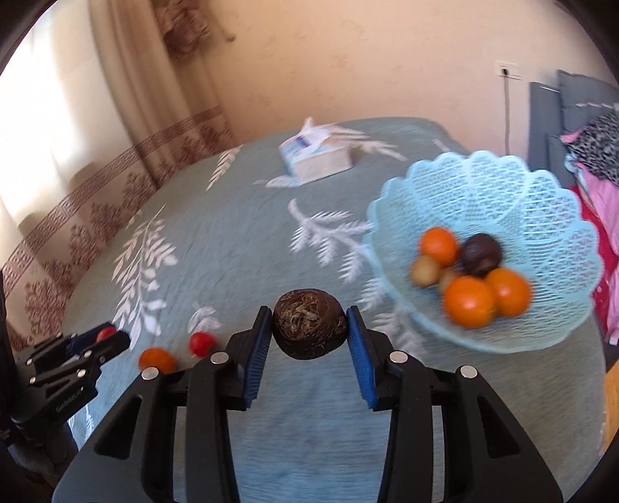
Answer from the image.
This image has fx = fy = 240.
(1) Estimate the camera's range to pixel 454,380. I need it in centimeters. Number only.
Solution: 6.3
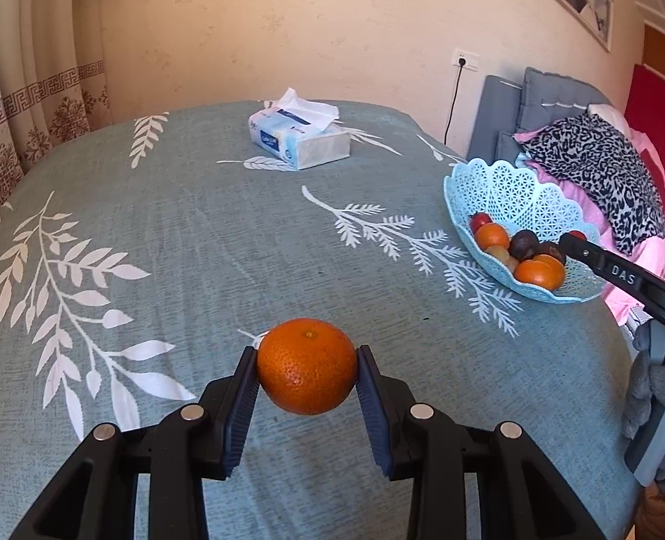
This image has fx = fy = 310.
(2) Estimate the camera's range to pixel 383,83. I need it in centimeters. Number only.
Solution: 111.9
